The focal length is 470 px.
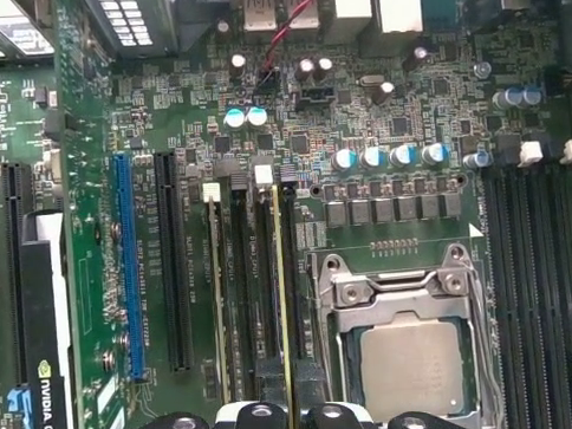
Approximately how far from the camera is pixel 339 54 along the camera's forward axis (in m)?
0.21

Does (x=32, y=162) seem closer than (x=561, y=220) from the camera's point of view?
Yes

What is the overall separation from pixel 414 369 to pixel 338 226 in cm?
6.8

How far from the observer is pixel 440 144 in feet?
0.68

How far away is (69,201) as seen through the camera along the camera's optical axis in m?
0.12

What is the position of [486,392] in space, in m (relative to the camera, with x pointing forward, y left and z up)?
(0.210, -0.087, -0.078)

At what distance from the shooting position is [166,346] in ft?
0.64

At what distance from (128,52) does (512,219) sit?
18.4 cm

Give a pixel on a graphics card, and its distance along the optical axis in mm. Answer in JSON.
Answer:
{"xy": [49, 349], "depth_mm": 123}

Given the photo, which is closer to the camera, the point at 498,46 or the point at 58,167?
the point at 58,167

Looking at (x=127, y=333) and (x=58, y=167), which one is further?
(x=127, y=333)

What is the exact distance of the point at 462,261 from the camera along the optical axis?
0.699 feet

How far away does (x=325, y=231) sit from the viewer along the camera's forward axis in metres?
0.21

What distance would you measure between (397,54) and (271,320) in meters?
0.13

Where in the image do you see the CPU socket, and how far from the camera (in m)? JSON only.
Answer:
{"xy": [410, 364], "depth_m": 0.202}

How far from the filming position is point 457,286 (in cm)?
20.8

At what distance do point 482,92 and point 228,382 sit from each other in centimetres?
17.1

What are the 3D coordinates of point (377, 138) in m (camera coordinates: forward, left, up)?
(0.210, -0.040, 0.034)

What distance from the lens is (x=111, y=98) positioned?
195mm
